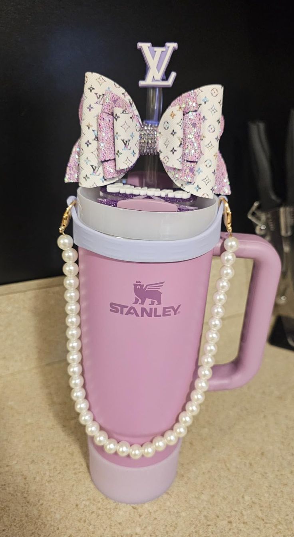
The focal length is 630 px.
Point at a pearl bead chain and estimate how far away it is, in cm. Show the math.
Pixel: (78, 368)
Edges: (116, 451), (228, 237)
Apparent size = sqrt((228 - 116)^2 + (451 - 237)^2) = 242 px
True size ≈ 19.3 cm
Depth = focal length * true size / apparent size = 630 * 19.3 / 242 = 50.2 cm
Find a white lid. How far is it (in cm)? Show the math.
Pixel: (144, 219)
Edges: (78, 214), (209, 223)
Apparent size = sqrt((209 - 78)^2 + (223 - 214)^2) = 131 px
True size ≈ 9.2 cm
Depth = focal length * true size / apparent size = 630 * 9.2 / 131 = 44.2 cm
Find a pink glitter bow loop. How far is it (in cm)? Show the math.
Pixel: (134, 138)
Edges: (81, 130), (216, 145)
Apparent size = sqrt((216 - 81)^2 + (145 - 130)^2) = 136 px
True size ≈ 9.8 cm
Depth = focal length * true size / apparent size = 630 * 9.8 / 136 = 45.4 cm
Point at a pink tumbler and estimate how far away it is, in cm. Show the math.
Pixel: (153, 328)
Edges: (130, 502), (171, 212)
Apparent size = sqrt((171 - 130)^2 + (502 - 212)^2) = 293 px
True size ≈ 22.1 cm
Depth = focal length * true size / apparent size = 630 * 22.1 / 293 = 47.5 cm
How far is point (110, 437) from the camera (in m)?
0.515
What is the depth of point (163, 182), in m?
0.509
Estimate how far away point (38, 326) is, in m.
0.638
